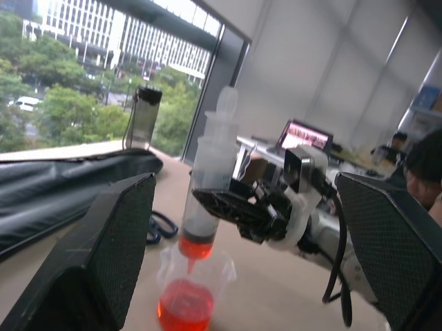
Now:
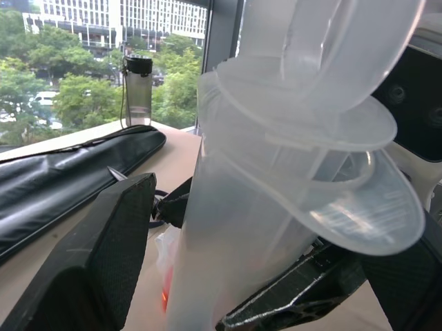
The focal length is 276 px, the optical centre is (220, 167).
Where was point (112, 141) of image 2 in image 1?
[115, 159]
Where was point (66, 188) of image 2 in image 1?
[71, 196]
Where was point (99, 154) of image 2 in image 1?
[102, 169]
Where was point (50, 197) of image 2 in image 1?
[57, 202]
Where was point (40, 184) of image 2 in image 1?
[47, 188]
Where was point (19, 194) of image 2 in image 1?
[28, 195]
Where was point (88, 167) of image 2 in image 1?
[91, 179]
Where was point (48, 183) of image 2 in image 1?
[55, 188]
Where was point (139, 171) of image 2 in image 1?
hidden
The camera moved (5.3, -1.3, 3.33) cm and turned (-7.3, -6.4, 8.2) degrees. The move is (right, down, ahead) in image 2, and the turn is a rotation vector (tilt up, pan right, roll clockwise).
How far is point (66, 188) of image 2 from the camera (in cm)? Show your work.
Same point in image 1: (71, 196)
Lens distortion: small
Corrected for the turn = (71, 196) rotated by (7.3, 6.4, -8.2) degrees = (113, 178)
Disparity in x = 113 - 66 = 47 px
Pixels from centre = 113 - 220 = -107 px
Depth = (focal length × move right - pixels from centre × move ahead) / disparity = (276 × 5.3 - (-107) × 3.33) / 47 = (1462.8 - (-356.31)) / 47 = 1819.11 / 47 = 38.7 cm
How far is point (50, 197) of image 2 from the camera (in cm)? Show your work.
Same point in image 1: (57, 202)
Lens distortion: small
Corrected for the turn = (57, 202) rotated by (7.3, 6.4, -8.2) degrees = (101, 185)
Disparity in x = 101 - 50 = 51 px
Pixels from centre = 101 - 220 = -119 px
Depth = (focal length × move right - pixels from centre × move ahead) / disparity = (276 × 5.3 - (-119) × 3.33) / 51 = (1462.8 - (-396.27)) / 51 = 1859.07 / 51 = 36.5 cm
